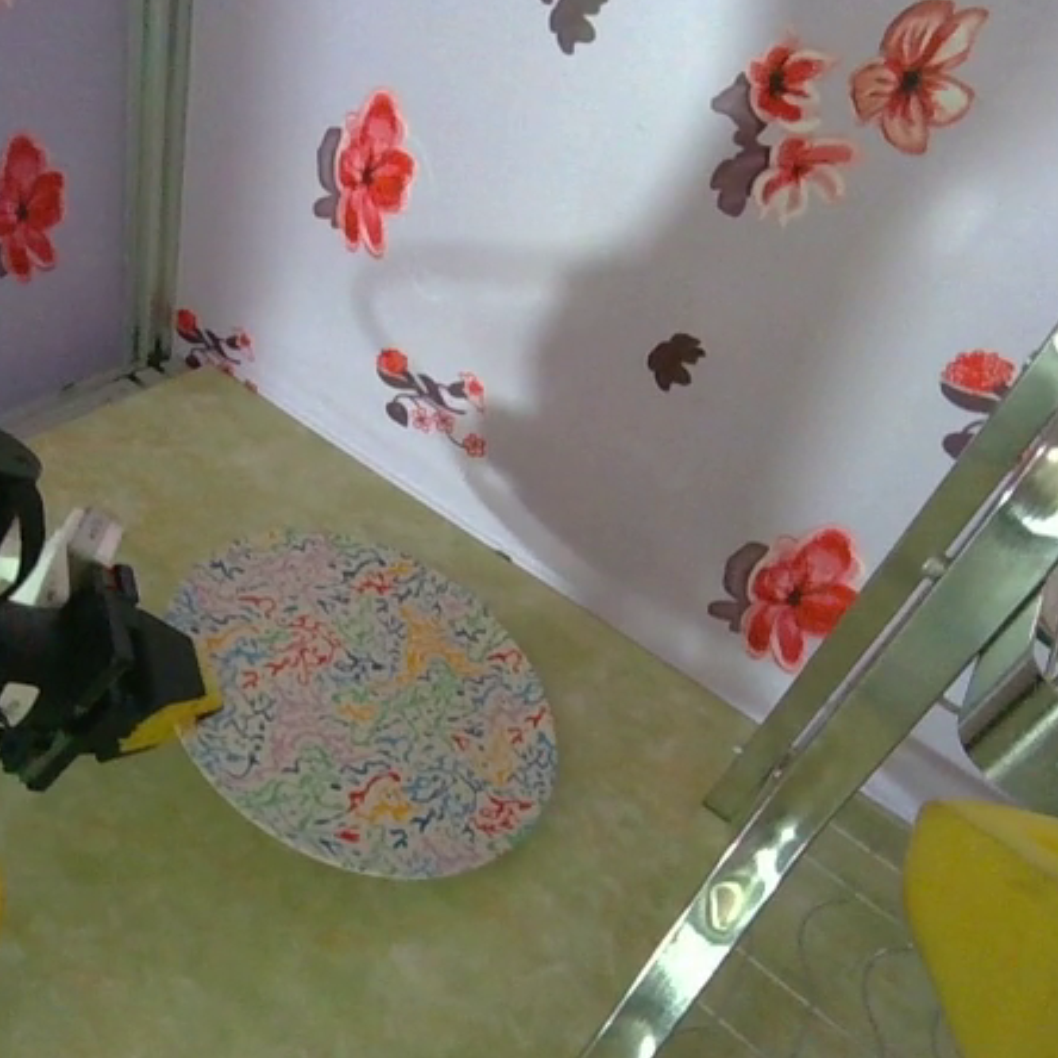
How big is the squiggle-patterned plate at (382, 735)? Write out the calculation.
True size ≈ 25.0 cm
Opposite edges: (175, 602), (540, 809)
Apparent size = √((540 - 175)² + (809 - 602)²) = 420 px
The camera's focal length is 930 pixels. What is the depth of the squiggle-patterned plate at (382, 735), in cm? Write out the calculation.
Depth = focal length · true size / apparent size = 930 · 25.0 / 420 = 55.4 cm
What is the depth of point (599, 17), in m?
0.541
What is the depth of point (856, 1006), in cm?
51.3
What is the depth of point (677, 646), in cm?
68.6
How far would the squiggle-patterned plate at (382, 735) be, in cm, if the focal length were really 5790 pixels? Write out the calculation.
Depth = focal length · true size / apparent size = 5790 · 25.0 / 420 = 344.6 cm
